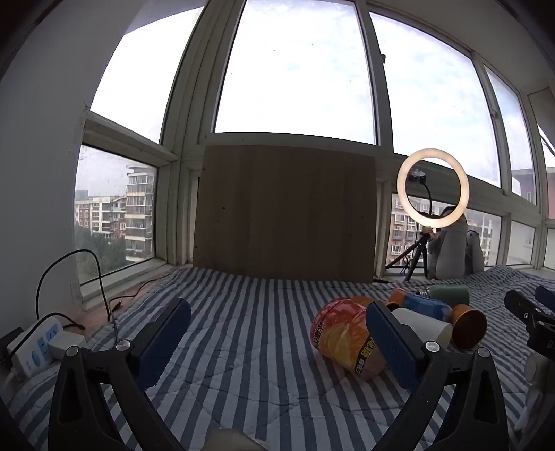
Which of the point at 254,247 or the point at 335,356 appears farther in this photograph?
the point at 254,247

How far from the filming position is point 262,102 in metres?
0.66

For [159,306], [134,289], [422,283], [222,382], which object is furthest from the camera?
[422,283]

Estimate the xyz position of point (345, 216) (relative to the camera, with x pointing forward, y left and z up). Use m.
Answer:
(0.613, -0.199, 0.060)

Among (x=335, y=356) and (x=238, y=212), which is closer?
(x=335, y=356)

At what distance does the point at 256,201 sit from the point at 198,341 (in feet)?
1.43

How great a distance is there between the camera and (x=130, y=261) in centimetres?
52.6

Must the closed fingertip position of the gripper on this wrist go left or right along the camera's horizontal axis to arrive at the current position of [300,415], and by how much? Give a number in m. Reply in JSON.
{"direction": "right", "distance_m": 0.022}

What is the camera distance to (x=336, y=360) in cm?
22.4

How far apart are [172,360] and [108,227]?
0.40m

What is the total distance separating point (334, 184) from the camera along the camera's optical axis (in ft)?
2.01

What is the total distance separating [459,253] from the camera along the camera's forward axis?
59.3cm

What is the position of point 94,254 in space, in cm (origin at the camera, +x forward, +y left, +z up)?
(36.0, 42.8, -4.2)

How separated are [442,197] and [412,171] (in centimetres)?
18.3

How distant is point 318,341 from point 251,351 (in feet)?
0.31

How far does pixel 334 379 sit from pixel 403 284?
47.1 centimetres

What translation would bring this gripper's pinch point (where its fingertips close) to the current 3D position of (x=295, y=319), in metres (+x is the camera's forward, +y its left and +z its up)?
(0.242, -0.032, -0.118)

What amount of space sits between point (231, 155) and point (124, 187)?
340 mm

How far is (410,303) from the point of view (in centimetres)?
32.2

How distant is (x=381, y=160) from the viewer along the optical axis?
64.1cm

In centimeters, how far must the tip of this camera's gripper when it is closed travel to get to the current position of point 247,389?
15.1

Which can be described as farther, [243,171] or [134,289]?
[243,171]

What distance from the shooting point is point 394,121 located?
656mm

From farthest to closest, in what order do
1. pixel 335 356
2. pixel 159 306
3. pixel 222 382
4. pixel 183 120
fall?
1. pixel 183 120
2. pixel 159 306
3. pixel 335 356
4. pixel 222 382

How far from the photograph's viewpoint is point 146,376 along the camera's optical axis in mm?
55

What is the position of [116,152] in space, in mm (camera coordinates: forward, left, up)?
(379, 396, 205)

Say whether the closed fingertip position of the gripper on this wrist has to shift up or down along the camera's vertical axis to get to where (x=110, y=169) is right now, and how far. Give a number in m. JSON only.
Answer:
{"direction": "up", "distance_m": 0.202}
